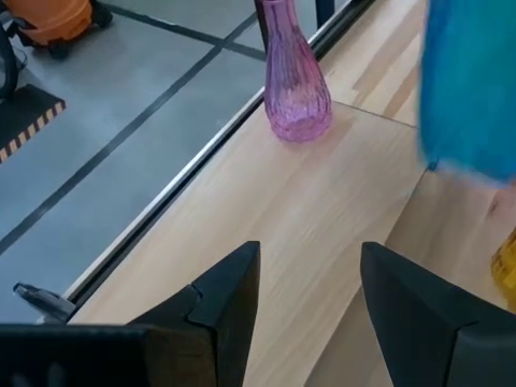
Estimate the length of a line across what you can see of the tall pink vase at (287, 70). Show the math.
Actual size ~ 4.9 cm
Endpoints: (267, 71), (319, 70)
Size in the image = sqrt((319 - 267)**2 + (71 - 70)**2) = 52 px
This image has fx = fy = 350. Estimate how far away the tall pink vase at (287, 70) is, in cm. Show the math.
Depth = focal length * actual size / size in the image = 350 * 4.9 / 52 = 33.0 cm
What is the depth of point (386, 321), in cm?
8.6
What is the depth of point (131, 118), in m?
1.856
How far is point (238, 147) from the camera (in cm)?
37.4
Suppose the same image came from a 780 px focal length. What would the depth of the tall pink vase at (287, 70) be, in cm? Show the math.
Depth = focal length * actual size / size in the image = 780 * 4.9 / 52 = 73.5 cm
